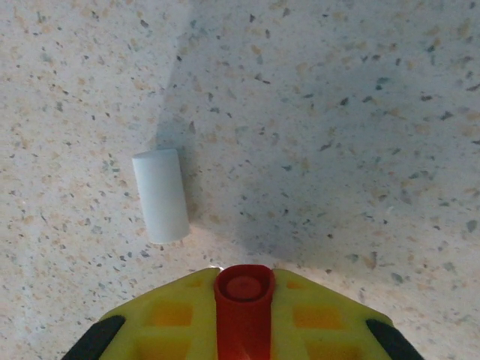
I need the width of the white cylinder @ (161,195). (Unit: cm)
1.5 cm
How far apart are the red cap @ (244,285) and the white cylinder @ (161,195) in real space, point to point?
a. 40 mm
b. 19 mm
a
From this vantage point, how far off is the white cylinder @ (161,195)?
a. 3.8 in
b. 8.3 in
a
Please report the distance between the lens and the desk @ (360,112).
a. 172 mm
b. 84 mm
b
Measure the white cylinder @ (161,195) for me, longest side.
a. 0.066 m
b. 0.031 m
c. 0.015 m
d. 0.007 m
b
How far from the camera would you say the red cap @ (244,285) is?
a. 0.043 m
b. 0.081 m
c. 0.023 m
b
